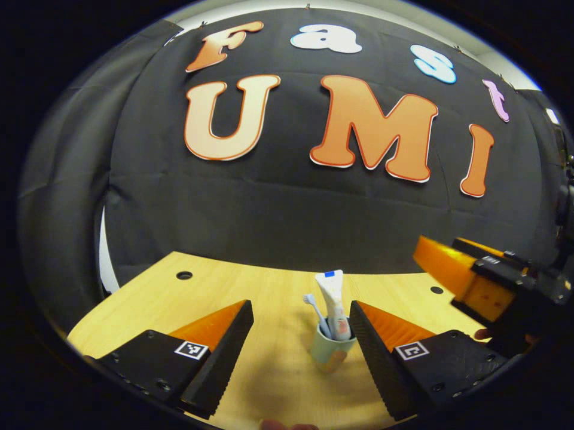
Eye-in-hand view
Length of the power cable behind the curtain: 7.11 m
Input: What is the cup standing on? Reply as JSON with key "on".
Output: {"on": "wooden table"}
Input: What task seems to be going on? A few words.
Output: Putting toothbrush and toothpaste in a cup
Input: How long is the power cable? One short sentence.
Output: The power cable is 7.11 m long.
Input: Tell me the distance from the viewpoint to the surface at (311,217). [meters]
Output: About 0.574 m.
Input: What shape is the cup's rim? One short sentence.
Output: The cup's rim is round.
